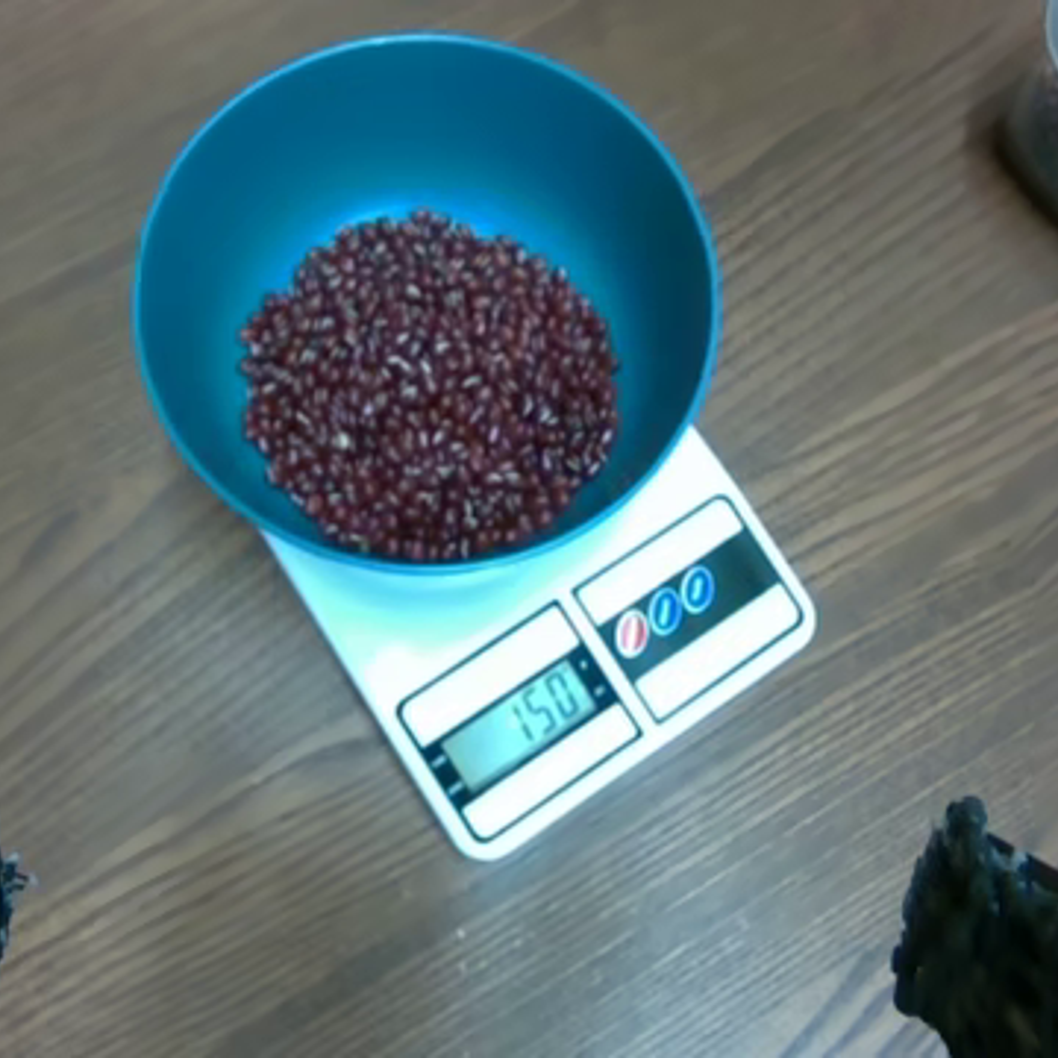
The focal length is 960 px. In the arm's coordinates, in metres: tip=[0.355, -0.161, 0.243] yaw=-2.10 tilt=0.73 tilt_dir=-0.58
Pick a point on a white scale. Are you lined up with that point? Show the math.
White scale: at (539, 665)
Where the gripper would land if lowered vertically: (437, 821)
Error right in the picture ≈ 0.035 m
Error up in the picture ≈ 0.052 m
Picture right, in the arm's axes = (cos(yaw), sin(yaw)) = (cos(-2.10), sin(-2.10)) = (-0.505, -0.863)
Picture up, in the arm's axes = (-sin(yaw), cos(yaw)) = (0.863, -0.505)
Move = error right × picture right + error up × picture up = 0.035 × (-0.505, -0.863) + 0.052 × (0.863, -0.505) = (0.027, -0.056) m
Goal = tip + move = (0.355, -0.161) + (0.027, -0.056) = (0.382, -0.217) m
Length of the move = √(0.027² + (-0.056)²) = 0.062 m
Lined up (within 0.02 m)? 0.062 ≥ 0.02, so no
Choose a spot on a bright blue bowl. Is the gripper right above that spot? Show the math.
Bright blue bowl: at (442, 121)
Where the gripper would land if lowered vertically: (437, 821)
Error right in the picture ≈ -0.002 m
Error up in the picture ≈ 0.224 m
Picture right, in the arm's axes = (cos(yaw), sin(yaw)) = (cos(-2.10), sin(-2.10)) = (-0.505, -0.863)
Picture up, in the arm's axes = (-sin(yaw), cos(yaw)) = (0.863, -0.505)
Move = error right × picture right + error up × picture up = -0.002 × (-0.505, -0.863) + 0.224 × (0.863, -0.505) = (0.194, -0.111) m
Goal = tip + move = (0.355, -0.161) + (0.194, -0.111) = (0.549, -0.272) m
Length of the move = √(0.194² + (-0.111)²) = 0.224 m
Lined up (within 0.02 m)? 0.224 ≥ 0.02, so no
